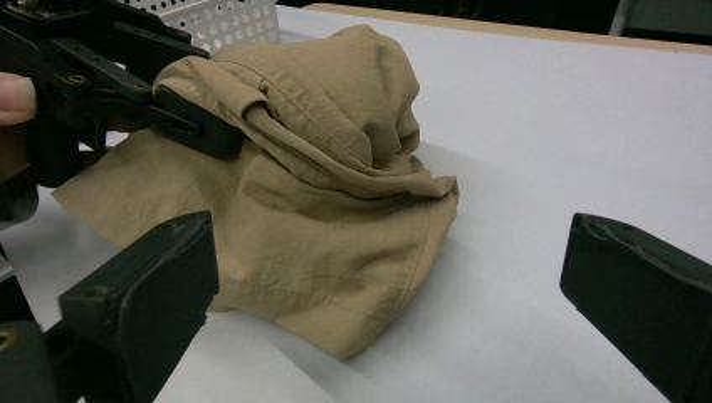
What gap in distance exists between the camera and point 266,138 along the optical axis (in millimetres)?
154

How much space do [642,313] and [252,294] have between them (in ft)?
0.45

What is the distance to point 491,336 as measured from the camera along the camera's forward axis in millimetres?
168

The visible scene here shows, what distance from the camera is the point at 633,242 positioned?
7.0cm

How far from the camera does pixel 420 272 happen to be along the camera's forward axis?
16.2 cm

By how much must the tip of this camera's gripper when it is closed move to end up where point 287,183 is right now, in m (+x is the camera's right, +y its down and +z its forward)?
(-0.038, -0.014, 0.047)

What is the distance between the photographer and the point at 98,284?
0.182ft

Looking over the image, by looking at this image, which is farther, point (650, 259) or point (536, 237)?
point (536, 237)

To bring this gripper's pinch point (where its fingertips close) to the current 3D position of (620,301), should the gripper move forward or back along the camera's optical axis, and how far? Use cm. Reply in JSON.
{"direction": "back", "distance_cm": 4.1}

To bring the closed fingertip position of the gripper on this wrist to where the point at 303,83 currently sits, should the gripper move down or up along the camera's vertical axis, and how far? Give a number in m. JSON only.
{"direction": "up", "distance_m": 0.057}

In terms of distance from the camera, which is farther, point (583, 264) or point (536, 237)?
point (536, 237)

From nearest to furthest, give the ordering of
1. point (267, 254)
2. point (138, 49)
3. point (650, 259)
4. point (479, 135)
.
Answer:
point (650, 259), point (267, 254), point (138, 49), point (479, 135)

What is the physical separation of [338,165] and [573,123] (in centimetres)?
22.3

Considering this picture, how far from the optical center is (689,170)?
0.756 ft

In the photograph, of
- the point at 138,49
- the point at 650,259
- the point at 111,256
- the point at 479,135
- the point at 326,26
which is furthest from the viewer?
the point at 326,26

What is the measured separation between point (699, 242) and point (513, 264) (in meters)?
0.10

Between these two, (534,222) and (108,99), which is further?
(534,222)

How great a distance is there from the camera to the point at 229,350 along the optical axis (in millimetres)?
179

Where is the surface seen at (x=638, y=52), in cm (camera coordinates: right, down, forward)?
(27.5, -14.4, 35.2)

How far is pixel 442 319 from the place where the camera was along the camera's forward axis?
17.8 centimetres

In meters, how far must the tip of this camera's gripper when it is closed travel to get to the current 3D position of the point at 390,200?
0.06

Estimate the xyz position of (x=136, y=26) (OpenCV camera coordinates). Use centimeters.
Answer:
(-12.1, -9.7, 20.1)

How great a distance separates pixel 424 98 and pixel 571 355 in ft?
0.81

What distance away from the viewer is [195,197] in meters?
0.17

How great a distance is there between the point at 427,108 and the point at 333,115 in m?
0.19

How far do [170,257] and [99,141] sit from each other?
0.536 ft

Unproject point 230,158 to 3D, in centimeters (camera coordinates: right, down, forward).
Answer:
(-5.8, -1.9, 16.9)
